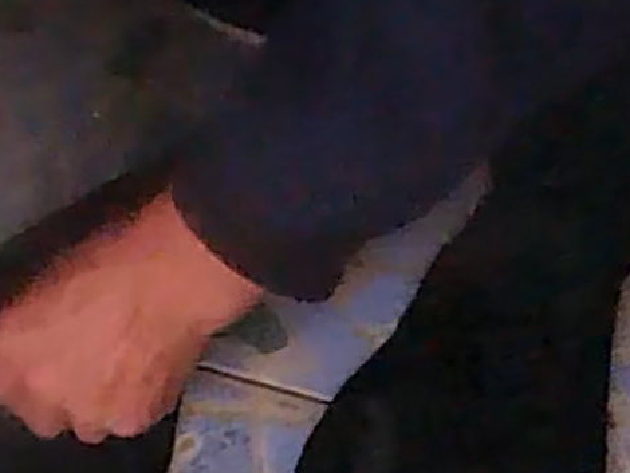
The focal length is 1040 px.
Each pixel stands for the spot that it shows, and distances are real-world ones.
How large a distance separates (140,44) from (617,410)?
327mm

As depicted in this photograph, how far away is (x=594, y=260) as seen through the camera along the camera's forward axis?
0.557 metres

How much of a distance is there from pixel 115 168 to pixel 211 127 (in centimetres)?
5.7

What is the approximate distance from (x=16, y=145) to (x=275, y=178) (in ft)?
0.470

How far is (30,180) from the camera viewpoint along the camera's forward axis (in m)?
0.562

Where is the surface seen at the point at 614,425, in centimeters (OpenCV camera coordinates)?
(14.9, 9.5, 51.7)

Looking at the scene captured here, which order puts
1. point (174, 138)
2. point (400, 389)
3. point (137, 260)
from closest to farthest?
point (137, 260) → point (400, 389) → point (174, 138)

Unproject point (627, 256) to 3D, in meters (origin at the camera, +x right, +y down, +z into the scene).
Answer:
(0.165, 0.012, 0.559)

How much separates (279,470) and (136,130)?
21.1 cm

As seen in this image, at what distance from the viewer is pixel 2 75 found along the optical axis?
584 millimetres

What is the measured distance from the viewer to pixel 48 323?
1.332 feet

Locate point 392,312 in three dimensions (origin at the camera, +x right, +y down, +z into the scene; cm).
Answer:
(3.9, 3.9, 53.0)

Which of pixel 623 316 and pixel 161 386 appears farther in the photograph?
pixel 623 316

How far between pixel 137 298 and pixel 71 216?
0.565 feet

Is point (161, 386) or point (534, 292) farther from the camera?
point (534, 292)

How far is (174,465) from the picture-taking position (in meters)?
0.487

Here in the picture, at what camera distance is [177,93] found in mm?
588

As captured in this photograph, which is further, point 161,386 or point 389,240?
point 389,240

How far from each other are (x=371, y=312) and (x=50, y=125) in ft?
0.681

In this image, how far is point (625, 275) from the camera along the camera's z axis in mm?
554

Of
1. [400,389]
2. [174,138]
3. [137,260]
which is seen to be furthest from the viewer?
[174,138]

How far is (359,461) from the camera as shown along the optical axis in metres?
0.490

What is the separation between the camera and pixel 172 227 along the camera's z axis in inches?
15.06
